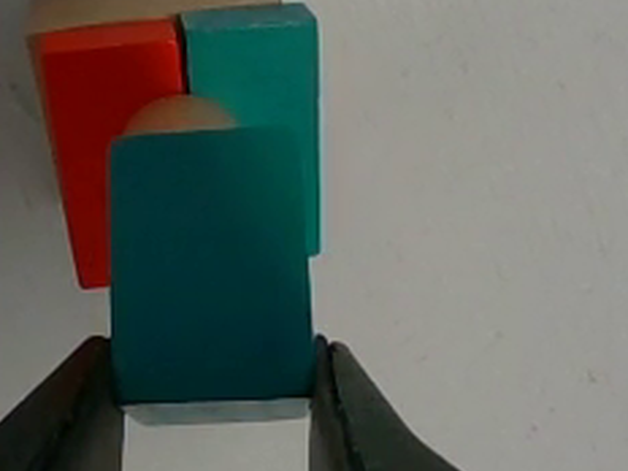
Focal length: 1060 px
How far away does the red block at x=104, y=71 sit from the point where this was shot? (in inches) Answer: Looks like 7.6 in.
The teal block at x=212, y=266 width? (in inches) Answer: Looks like 1.0 in.
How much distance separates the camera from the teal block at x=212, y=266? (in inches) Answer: 5.3 in, roughly.
